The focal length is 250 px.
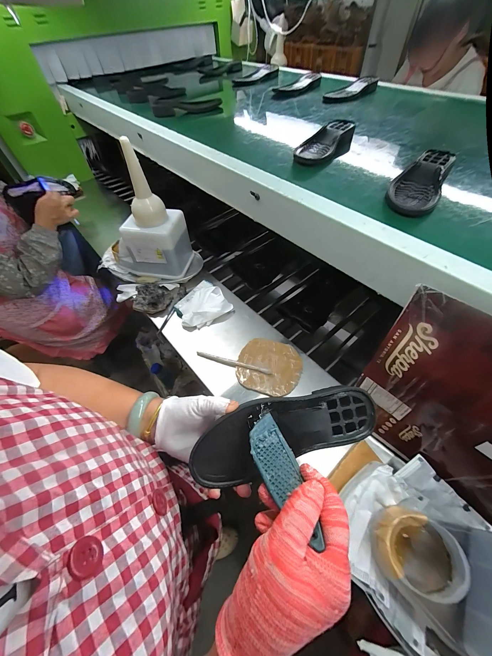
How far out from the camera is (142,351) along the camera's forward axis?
104.1 cm

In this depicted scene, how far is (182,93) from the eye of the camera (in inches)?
36.92

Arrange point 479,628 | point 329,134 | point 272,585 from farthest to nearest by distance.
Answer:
point 329,134
point 479,628
point 272,585

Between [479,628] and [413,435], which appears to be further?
[413,435]

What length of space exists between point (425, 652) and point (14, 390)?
578 millimetres

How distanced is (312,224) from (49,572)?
48.3 cm

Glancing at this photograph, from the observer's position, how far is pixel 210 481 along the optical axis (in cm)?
26.7

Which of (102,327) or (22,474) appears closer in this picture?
(22,474)

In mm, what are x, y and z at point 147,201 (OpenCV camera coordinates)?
(-256, -330, 637)

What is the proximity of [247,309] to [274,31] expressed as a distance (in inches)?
68.36

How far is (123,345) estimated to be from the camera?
155.0 cm

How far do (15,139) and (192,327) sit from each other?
119.9 centimetres

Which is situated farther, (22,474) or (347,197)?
(347,197)

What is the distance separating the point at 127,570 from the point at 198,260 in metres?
0.775

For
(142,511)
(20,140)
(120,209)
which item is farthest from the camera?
(120,209)

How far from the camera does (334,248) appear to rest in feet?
1.362

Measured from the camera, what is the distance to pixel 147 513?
22.6cm

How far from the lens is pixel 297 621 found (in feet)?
0.498

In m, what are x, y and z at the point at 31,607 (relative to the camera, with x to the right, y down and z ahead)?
(-0.124, 0.161, 0.141)

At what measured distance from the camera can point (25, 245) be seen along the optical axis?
74.4cm

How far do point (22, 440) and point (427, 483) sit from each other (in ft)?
1.804

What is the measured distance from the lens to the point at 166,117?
30.23 inches

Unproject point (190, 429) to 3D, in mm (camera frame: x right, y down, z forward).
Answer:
(-68, 125, 303)
